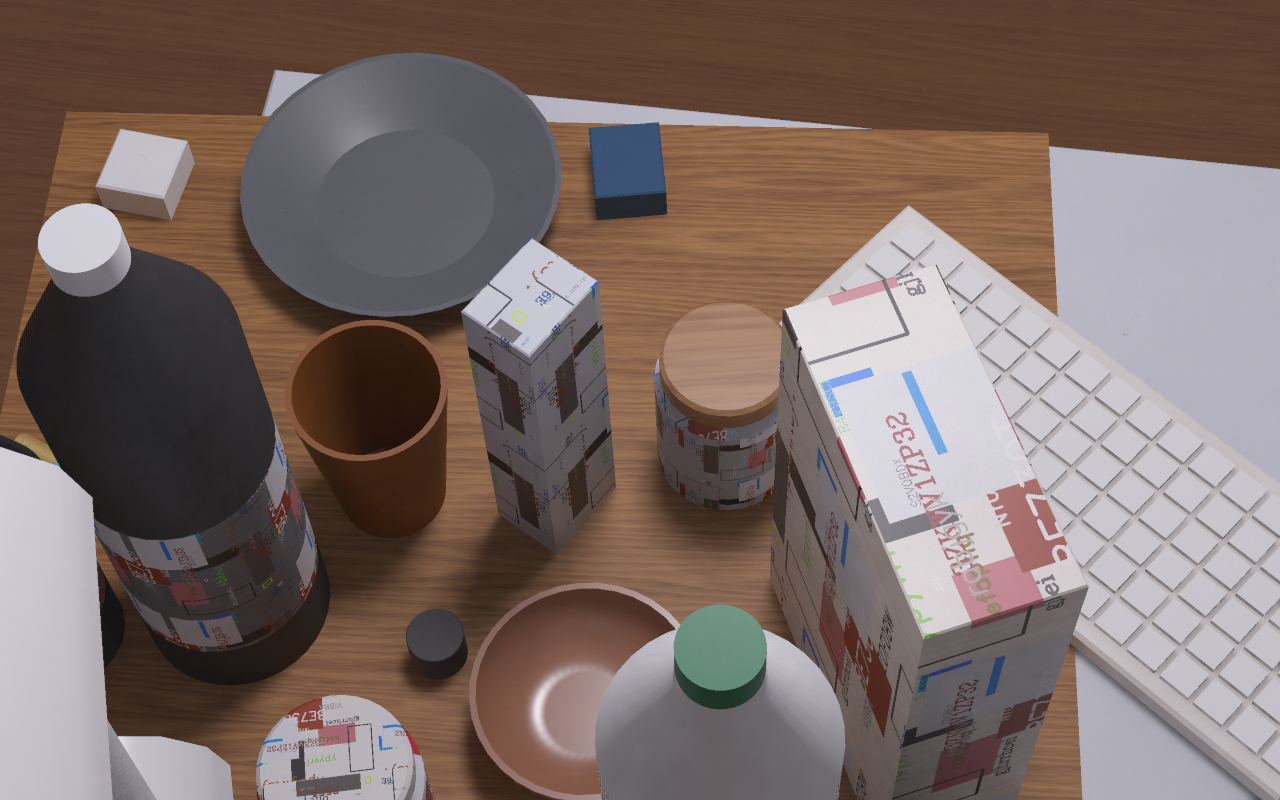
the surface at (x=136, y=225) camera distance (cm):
118.8
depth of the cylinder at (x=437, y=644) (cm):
104.0
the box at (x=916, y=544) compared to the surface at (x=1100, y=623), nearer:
box at (x=916, y=544)
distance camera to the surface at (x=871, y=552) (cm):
83.7
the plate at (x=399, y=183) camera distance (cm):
119.1
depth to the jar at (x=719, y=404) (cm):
101.3
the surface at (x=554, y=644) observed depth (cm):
105.2
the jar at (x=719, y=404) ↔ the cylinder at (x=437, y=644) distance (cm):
17.3
